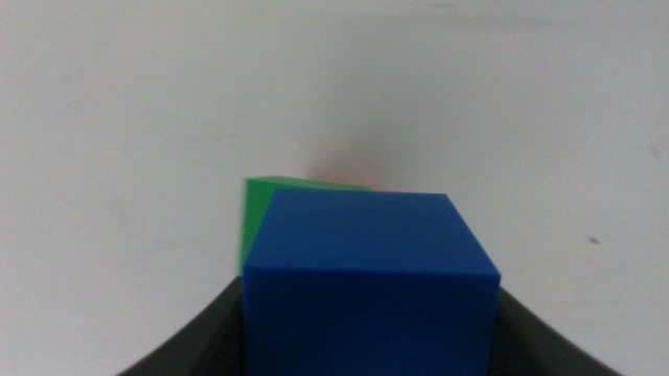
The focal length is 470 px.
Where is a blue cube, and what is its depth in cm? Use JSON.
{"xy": [372, 275], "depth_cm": 9.3}
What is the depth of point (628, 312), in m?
0.27
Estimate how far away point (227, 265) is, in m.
0.30
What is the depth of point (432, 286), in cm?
9.4
